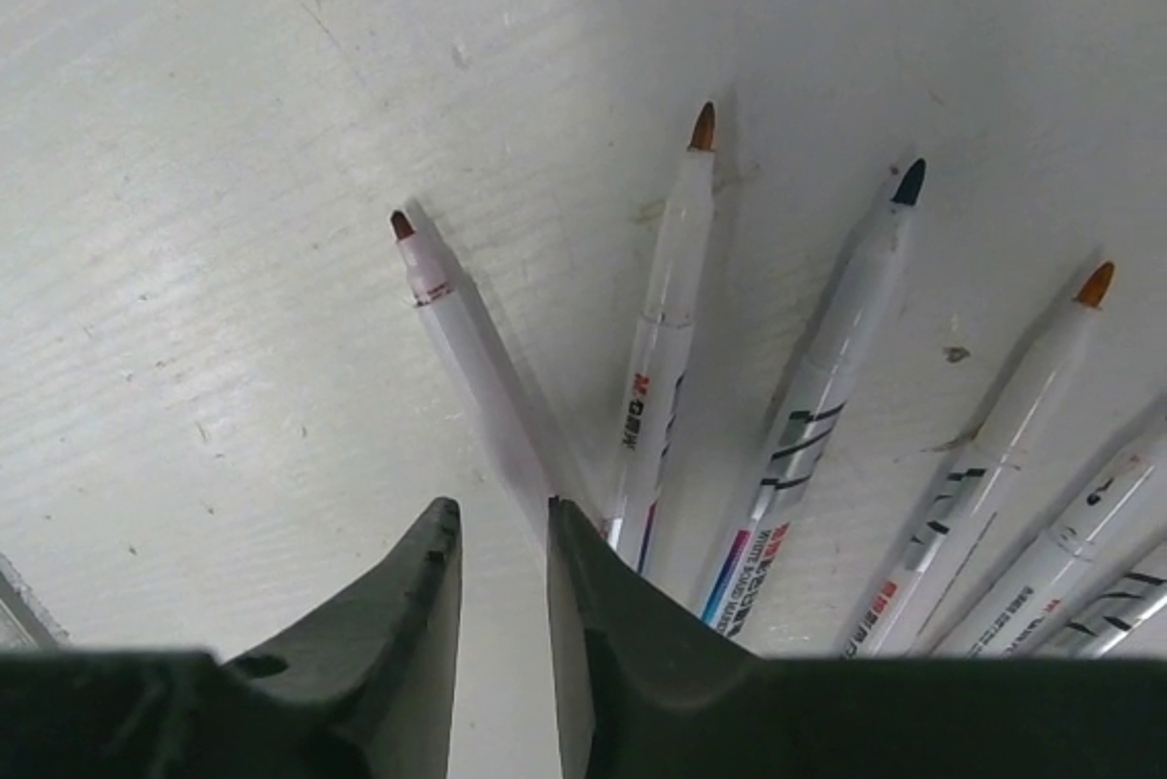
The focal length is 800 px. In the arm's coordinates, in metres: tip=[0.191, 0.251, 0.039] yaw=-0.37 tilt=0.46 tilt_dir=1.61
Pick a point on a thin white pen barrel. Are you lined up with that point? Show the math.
Thin white pen barrel: pixel (1106, 621)
Where the gripper would land: (524, 463)
Error right in the picture: about 0.114 m
Error up in the picture: about -0.020 m
Picture right, in the arm's axes = (cos(yaw), sin(yaw)) = (cos(-0.37), sin(-0.37)) = (0.932, -0.362)
Picture up, in the arm's axes = (-sin(yaw), cos(yaw)) = (0.362, 0.932)
Move = error right * picture right + error up * picture up = 0.114 * (0.932, -0.362) + (-0.020) * (0.362, 0.932) = (0.099, -0.060) m
New position = tip + move = (0.191, 0.251) + (0.099, -0.060) = (0.290, 0.191) m
Distance to move = sqrt(0.099^2 + (-0.060)^2) = 0.116 m
Lined up (within 0.02 m)? 0.116 >= 0.02, so no
